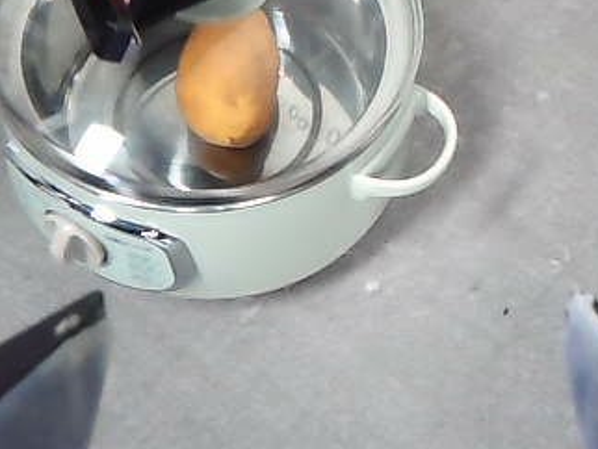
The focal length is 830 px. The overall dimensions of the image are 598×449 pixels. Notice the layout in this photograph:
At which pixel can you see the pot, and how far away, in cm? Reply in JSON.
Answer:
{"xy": [290, 238], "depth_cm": 46.0}

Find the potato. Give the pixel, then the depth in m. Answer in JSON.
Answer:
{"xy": [229, 80], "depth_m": 0.492}

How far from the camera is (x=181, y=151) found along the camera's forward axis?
0.552 metres

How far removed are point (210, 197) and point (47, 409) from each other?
317 mm

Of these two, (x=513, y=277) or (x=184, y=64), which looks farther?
(x=513, y=277)

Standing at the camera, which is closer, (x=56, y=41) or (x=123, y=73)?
(x=56, y=41)

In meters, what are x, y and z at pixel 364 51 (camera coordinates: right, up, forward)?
(0.040, 0.105, 0.499)

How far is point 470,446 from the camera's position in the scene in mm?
504

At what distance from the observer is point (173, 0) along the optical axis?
1.317 feet

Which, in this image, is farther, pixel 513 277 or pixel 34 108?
pixel 513 277

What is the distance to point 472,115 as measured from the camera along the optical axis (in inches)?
23.46

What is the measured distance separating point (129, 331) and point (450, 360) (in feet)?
0.661

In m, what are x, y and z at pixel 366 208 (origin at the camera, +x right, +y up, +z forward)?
(0.040, 0.009, 0.490)

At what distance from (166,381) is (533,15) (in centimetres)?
38.1

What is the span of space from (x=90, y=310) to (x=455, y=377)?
42.5 cm

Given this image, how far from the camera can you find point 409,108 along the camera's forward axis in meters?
0.456

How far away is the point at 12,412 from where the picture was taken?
0.324 feet

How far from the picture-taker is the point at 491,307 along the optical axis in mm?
538

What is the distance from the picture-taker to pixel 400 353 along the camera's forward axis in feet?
1.733
